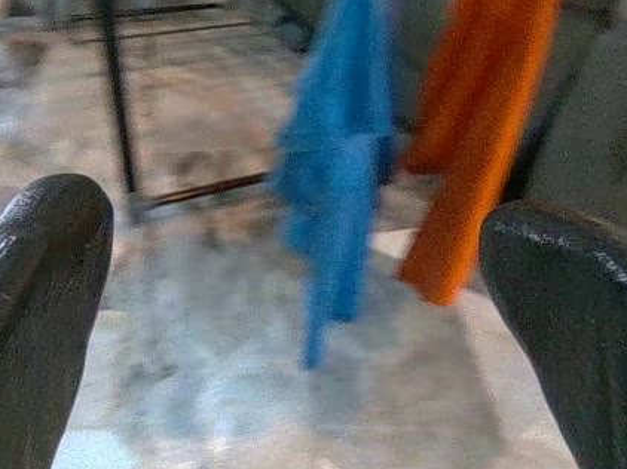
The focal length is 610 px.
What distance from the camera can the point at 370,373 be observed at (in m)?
1.04

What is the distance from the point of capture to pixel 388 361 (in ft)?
3.48

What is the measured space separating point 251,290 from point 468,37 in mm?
572

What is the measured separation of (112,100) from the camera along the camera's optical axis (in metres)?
1.00

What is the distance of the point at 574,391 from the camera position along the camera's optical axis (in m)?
0.08

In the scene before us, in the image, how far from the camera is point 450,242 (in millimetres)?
798

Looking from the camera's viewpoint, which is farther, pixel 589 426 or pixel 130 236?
pixel 130 236

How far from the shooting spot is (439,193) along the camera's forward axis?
817 millimetres

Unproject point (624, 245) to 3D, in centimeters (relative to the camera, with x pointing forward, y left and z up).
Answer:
(7.9, -3.9, -0.1)

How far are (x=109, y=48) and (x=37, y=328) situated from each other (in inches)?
39.14

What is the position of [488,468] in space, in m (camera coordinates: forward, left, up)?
(0.971, -0.263, -0.352)

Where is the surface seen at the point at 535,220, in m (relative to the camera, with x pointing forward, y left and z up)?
(0.094, -0.033, 0.002)

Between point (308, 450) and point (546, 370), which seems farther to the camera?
point (308, 450)

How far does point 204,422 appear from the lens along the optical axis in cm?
92.4

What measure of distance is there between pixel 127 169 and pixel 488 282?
1027 millimetres

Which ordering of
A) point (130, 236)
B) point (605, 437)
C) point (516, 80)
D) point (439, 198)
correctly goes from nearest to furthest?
point (605, 437) → point (516, 80) → point (439, 198) → point (130, 236)

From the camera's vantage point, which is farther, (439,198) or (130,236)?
(130,236)

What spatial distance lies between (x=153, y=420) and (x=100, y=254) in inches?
34.80

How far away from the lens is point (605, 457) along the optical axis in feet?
0.25

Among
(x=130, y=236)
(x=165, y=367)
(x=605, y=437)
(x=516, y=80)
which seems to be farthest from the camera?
(x=130, y=236)

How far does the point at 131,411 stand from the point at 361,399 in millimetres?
360

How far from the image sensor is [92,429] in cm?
88.1
